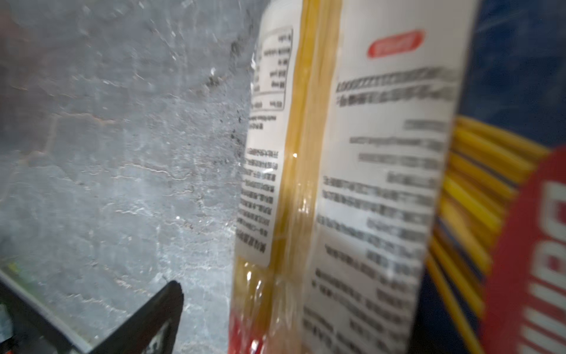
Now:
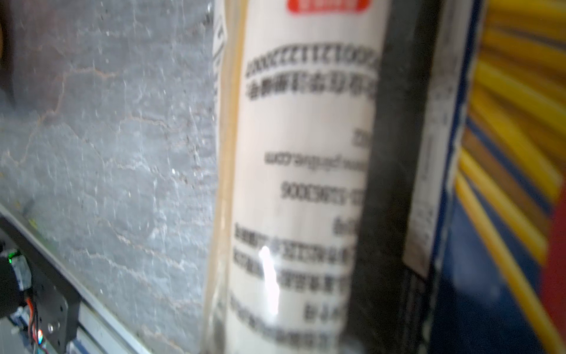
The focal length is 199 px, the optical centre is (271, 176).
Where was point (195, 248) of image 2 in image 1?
[202, 291]
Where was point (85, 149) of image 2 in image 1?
[79, 192]
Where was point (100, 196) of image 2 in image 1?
[96, 239]
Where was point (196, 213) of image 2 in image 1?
[202, 257]
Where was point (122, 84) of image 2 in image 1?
[122, 132]
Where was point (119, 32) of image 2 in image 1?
[119, 82]
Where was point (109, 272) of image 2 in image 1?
[106, 317]
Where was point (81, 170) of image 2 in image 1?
[73, 213]
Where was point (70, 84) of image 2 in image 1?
[61, 126]
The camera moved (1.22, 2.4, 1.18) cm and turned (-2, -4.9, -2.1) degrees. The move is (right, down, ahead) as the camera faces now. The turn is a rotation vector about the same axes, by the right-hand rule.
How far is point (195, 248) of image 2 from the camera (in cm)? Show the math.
Same point in image 1: (202, 291)
Lens distortion: small, but non-square pixels can throw off triangulation
Estimated depth ≈ 13.5 cm
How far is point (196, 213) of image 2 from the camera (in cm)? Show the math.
Same point in image 1: (202, 257)
Lens distortion: small, but non-square pixels can throw off triangulation
Estimated depth ≈ 13.2 cm
